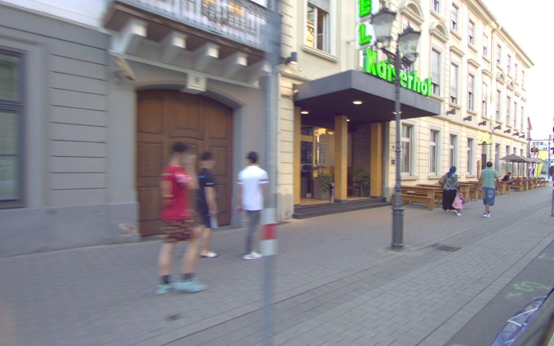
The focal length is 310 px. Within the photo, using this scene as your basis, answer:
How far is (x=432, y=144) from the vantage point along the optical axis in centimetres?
1504

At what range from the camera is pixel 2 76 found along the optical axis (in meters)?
5.41

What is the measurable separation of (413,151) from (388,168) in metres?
2.40

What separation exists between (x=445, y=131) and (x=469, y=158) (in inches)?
197

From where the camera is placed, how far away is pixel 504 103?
76.9 ft

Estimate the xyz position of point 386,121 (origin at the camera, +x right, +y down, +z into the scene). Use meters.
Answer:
(4.45, -2.02, 12.45)

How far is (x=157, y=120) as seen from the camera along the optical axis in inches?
267

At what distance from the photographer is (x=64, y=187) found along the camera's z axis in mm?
5283

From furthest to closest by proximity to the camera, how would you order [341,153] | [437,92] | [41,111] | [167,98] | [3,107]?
[437,92]
[341,153]
[167,98]
[41,111]
[3,107]

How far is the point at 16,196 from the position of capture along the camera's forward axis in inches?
191

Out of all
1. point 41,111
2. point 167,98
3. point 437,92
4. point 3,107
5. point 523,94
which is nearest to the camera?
point 3,107

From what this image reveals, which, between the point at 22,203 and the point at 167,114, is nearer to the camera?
the point at 22,203

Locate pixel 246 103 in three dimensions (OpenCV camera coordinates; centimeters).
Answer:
(-79, -172, 783)

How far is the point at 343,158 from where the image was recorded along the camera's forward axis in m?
10.7

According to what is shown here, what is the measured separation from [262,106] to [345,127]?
5.81 m

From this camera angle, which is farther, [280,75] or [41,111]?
[41,111]

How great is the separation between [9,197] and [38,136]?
104 centimetres

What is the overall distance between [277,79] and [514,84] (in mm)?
30137

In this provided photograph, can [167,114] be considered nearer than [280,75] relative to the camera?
No

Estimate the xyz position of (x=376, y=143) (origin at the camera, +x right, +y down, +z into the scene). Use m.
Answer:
(4.00, -1.14, 12.32)

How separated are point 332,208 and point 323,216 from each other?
73 centimetres

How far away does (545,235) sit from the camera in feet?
23.5

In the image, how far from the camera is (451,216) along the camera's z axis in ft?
31.7
